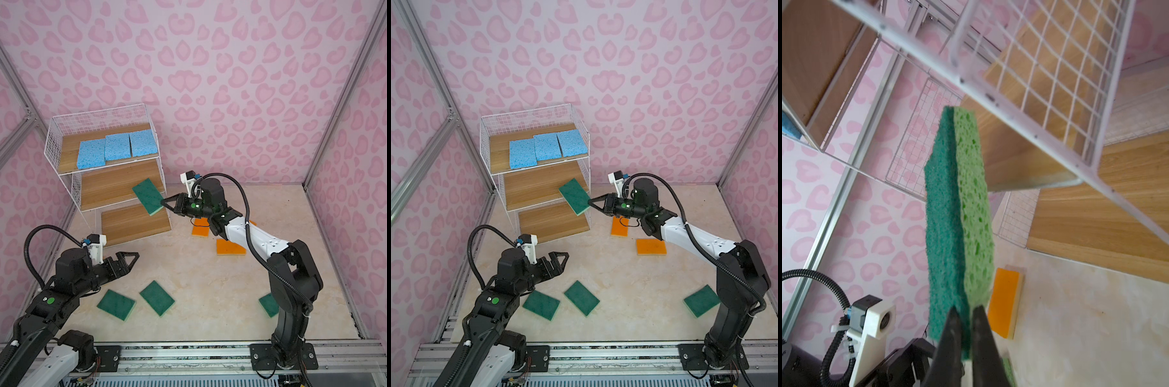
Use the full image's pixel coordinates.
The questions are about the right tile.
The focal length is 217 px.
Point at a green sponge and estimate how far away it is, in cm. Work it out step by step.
Pixel: (958, 207)
Opposite edges: (956, 107), (961, 359)
Apparent size = √((961 − 956)² + (359 − 107)²) = 252 px
True size ≈ 10.8 cm
Distance = focal length × true size / apparent size = 217 × 10.8 / 252 = 9.3 cm
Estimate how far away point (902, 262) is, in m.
0.663
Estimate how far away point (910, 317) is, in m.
0.709
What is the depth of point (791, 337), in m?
0.602
